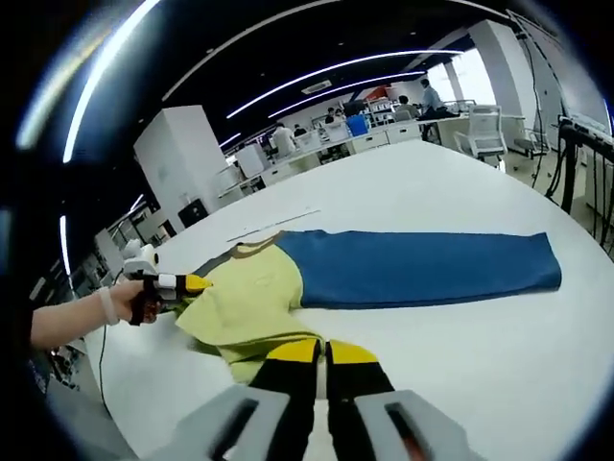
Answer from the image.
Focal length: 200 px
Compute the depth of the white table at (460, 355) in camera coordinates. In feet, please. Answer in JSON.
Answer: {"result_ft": 0.3}
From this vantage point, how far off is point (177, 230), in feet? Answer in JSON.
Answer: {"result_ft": 8.7}
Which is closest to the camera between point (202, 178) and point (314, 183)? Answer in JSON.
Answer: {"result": "point (314, 183)"}
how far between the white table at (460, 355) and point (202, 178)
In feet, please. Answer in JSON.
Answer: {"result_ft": 10.2}
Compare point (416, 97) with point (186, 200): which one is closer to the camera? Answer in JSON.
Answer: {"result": "point (186, 200)"}
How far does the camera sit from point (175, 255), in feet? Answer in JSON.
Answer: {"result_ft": 2.4}
